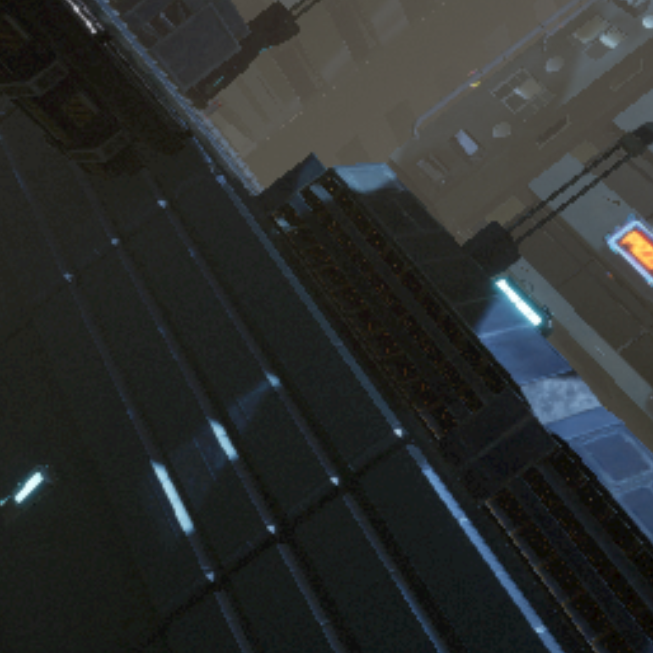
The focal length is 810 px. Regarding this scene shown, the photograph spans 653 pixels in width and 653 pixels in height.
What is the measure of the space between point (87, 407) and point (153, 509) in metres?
2.15

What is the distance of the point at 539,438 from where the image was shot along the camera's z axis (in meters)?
9.09

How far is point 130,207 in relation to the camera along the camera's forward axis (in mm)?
13817

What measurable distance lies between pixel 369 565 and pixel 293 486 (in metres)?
1.48

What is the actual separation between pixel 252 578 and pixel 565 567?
3.59 metres

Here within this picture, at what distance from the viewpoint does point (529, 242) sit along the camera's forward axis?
22440 mm

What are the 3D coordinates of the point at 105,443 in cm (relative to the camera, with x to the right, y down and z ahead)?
(-289, 165, 1148)

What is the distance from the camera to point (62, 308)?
1329cm

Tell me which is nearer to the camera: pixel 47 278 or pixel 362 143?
pixel 47 278

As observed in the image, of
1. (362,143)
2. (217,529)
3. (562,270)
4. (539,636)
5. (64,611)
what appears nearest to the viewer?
(539,636)

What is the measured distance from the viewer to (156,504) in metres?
10.6

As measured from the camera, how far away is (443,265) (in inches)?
450

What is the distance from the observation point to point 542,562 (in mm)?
8382

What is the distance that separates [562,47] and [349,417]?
21557 millimetres

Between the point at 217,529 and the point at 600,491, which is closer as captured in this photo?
the point at 600,491

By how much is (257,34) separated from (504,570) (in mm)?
14967

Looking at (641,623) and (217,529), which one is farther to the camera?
(217,529)

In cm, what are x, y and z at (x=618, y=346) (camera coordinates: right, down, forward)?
(736, 53, 1959)

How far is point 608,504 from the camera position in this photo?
27.3ft

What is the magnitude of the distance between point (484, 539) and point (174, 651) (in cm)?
384

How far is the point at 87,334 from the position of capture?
1275 cm

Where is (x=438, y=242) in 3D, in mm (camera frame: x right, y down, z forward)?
(1673, -1159, 11870)

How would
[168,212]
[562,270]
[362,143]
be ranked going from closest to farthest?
[168,212], [562,270], [362,143]
